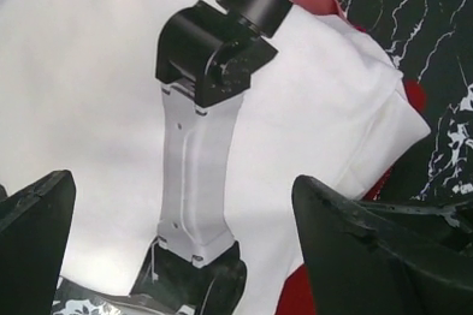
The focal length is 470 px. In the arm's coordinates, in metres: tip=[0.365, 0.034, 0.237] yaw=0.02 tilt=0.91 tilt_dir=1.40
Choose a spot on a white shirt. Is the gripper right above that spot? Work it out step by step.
White shirt: at (66, 37)
Where the gripper would land: (136, 165)
Error right in the image ≈ -0.038 m
Error up in the image ≈ 0.066 m
Image right, in the arm's axes = (cos(yaw), sin(yaw)) = (cos(0.02), sin(0.02)) = (1.000, 0.020)
Image up, in the arm's axes = (-sin(yaw), cos(yaw)) = (-0.020, 1.000)
Move = error right × image right + error up × image up = -0.038 × (1.000, 0.020) + 0.066 × (-0.020, 1.000) = (-0.039, 0.065) m
Goal = tip + move = (0.365, 0.034) + (-0.039, 0.065) = (0.326, 0.099) m
Length of the move = √((-0.039)² + 0.065²) = 0.076 m
Lined up (within 0.02 m)? 0.076 ≥ 0.02, so no
